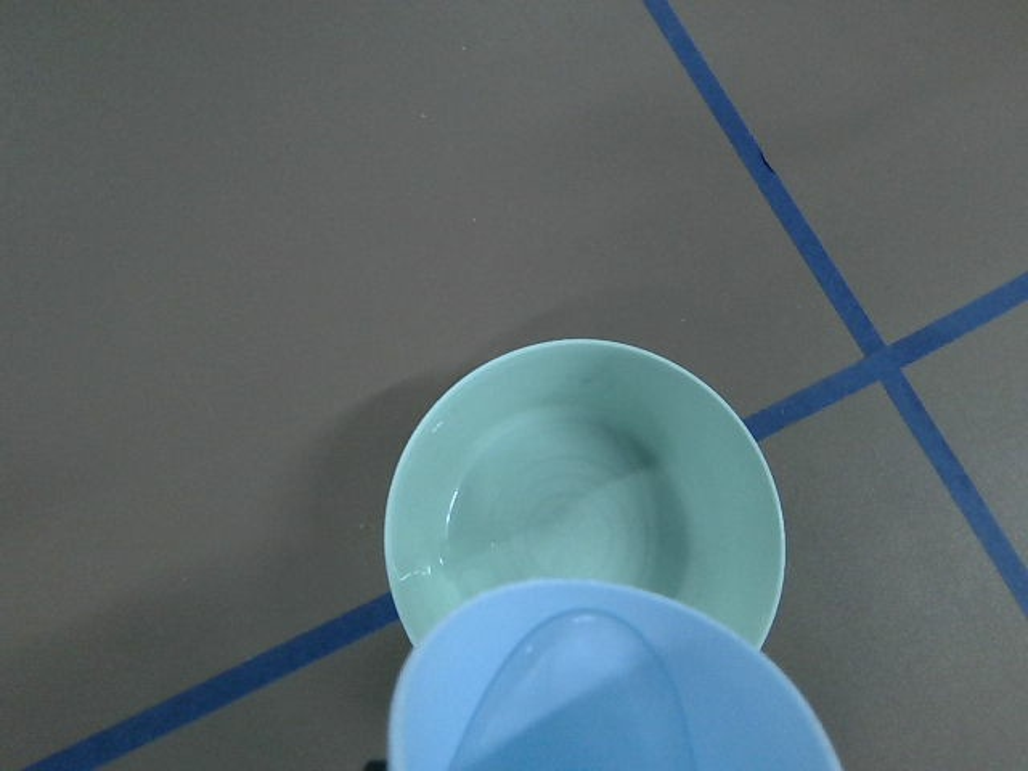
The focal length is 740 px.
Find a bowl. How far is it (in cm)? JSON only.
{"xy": [580, 458], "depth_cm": 26.8}
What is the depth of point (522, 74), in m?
0.312
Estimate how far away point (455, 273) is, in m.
0.288
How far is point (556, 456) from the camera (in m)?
0.267
